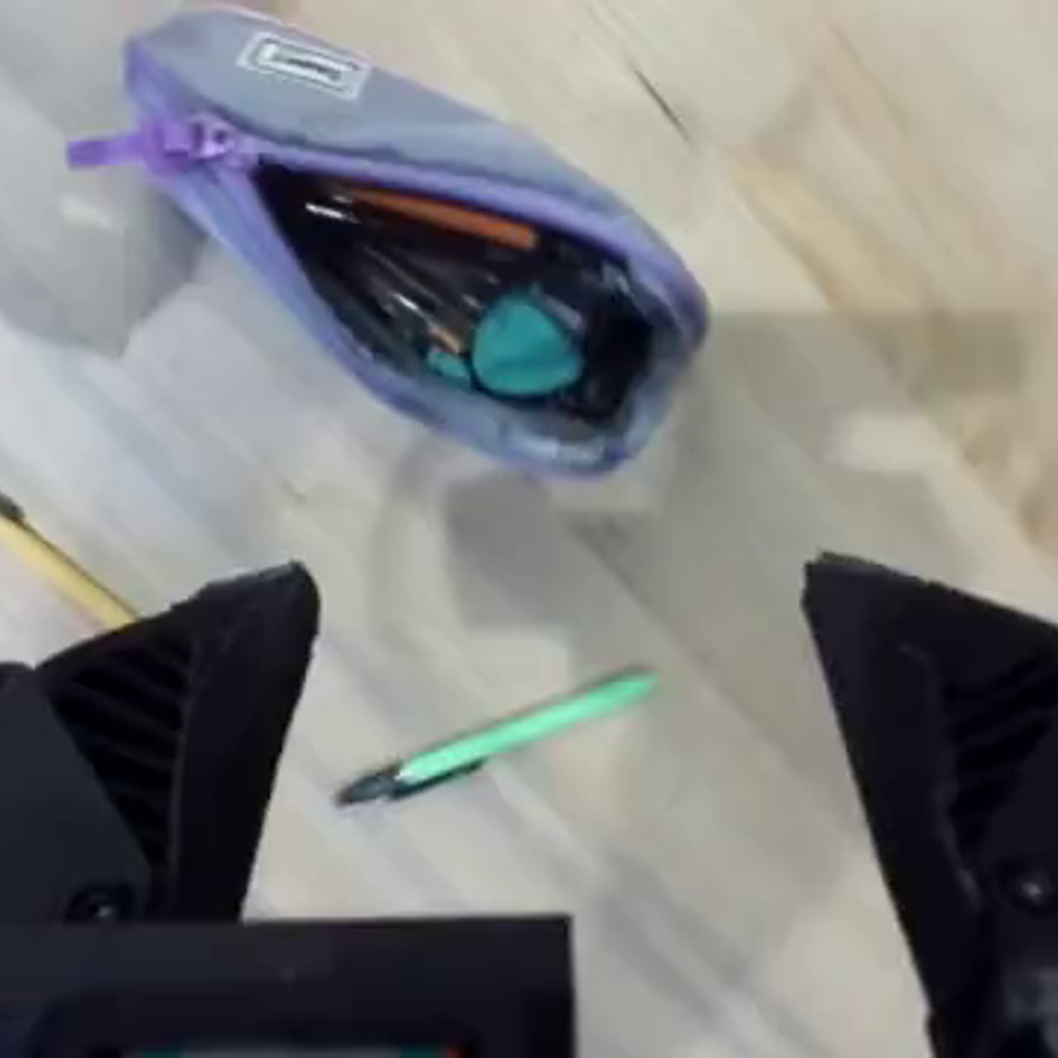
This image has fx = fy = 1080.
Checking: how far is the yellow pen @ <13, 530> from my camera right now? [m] 0.440 m
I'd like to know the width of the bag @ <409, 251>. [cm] 9.3 cm
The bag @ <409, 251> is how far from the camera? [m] 0.391 m
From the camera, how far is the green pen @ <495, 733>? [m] 0.450 m
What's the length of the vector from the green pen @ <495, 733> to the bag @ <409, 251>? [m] 0.198 m
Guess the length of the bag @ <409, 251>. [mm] 207 mm
